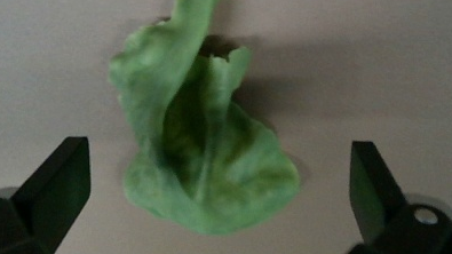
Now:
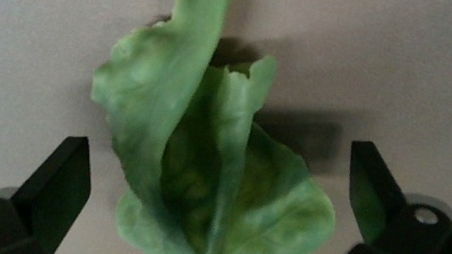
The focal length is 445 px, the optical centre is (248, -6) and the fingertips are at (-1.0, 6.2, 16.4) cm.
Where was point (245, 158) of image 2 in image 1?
[226, 125]
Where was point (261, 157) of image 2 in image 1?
[239, 128]
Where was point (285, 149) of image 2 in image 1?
[258, 124]
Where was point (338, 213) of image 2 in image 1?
[302, 180]
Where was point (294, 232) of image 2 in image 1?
[265, 189]
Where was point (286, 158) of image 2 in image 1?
[259, 132]
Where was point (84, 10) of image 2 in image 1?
[101, 13]
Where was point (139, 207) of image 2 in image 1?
[142, 169]
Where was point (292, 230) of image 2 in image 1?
[263, 188]
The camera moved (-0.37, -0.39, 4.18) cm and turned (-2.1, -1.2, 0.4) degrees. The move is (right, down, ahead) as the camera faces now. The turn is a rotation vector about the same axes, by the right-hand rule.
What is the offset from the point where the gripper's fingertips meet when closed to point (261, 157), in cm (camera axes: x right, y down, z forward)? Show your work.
In image 1: (239, 128)
Lens distortion: small
Without the rotation = (239, 128) rotated by (2.1, 1.2, -0.4) degrees = (249, 110)
Disparity in y = 110 - 157 = -47 px
Pixels from centre = 110 - (-6) = 116 px
Depth = (focal length * move down - pixels from centre * move ahead) / disparity = (445 * (-0.39) - 116 * 4.18) / (-47) = (-173.55 - 484.88) / (-47) = -658.43 / (-47) = 14.0 cm
Right of the camera = (x - centre x) * depth / focal length = (261 - 248) * 14.0 / 445 = 0.4 cm
Down from the camera = (y - centre y) * depth / focal length = (157 - (-6)) * 14.0 / 445 = 5.1 cm
Offset = (right, down, depth) - fingertips = (0.4, 5.1, 14.0) - (-1.0, 6.2, 16.4) = (1.4, -1.1, -2.4) cm
Between the fingers? maybe
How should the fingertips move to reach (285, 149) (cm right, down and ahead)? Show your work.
In image 1: (258, 124)
Lens distortion: small
Without the rotation = (258, 124) rotated by (2.1, 1.2, -0.4) degrees = (268, 106)
Disparity in y = 106 - 149 = -43 px
Pixels from centre = 106 - (-6) = 112 px
Depth = (focal length * move down - pixels from centre * move ahead) / disparity = (445 * (-0.39) - 112 * 4.18) / (-43) = (-173.55 - 468.16) / (-43) = -641.71 / (-43) = 14.9 cm
Right of the camera = (x - centre x) * depth / focal length = (285 - 248) * 14.9 / 445 = 1.2 cm
Down from the camera = (y - centre y) * depth / focal length = (149 - (-6)) * 14.9 / 445 = 5.2 cm
Offset = (right, down, depth) - fingertips = (1.2, 5.2, 14.9) - (-1.0, 6.2, 16.4) = (2.2, -1.0, -1.5) cm
Between the fingers? maybe
